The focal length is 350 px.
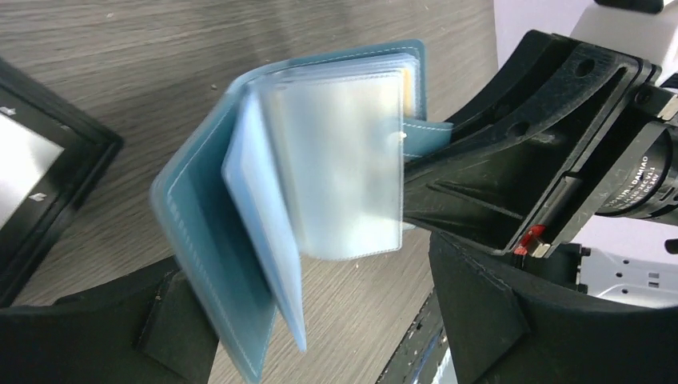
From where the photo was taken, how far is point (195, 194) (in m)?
0.092

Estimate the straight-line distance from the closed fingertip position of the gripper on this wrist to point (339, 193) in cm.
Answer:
2.2

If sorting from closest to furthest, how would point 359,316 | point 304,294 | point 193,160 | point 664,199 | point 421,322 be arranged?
point 193,160
point 664,199
point 304,294
point 359,316
point 421,322

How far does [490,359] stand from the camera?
0.090 metres

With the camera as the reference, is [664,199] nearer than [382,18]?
Yes

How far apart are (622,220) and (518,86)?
2.257ft

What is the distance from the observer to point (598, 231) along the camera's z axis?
0.700m

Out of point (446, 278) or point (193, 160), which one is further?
point (446, 278)

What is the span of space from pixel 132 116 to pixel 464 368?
6.71 inches

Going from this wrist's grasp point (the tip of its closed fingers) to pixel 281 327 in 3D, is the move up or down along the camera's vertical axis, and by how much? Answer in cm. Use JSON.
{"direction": "down", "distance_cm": 7.6}

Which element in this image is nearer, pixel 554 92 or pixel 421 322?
pixel 554 92

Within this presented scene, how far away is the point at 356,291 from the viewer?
0.308m

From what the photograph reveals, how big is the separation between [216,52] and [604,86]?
185 millimetres

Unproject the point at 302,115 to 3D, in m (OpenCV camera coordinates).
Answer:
(-0.015, -0.032, 0.144)

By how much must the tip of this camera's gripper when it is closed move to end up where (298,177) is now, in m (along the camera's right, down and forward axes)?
(-0.015, -0.025, 0.005)

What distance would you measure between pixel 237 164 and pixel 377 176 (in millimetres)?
79

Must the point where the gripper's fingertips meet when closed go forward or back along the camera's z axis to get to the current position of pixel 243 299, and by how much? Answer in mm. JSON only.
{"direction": "back", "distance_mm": 35}

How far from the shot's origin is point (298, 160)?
15.1 centimetres

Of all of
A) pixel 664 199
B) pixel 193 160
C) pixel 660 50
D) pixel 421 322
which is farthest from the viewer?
pixel 421 322

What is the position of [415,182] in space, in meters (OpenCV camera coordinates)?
(0.037, -0.005, 0.165)

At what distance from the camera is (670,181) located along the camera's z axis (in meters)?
0.165

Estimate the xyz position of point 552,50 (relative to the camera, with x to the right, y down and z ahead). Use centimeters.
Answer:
(10.0, -6.7, 16.0)

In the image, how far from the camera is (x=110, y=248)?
0.506 ft

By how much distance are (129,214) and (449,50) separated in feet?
1.396

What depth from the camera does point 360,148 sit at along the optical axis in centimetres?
15.3

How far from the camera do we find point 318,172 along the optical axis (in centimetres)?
15.5

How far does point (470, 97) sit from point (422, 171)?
413mm
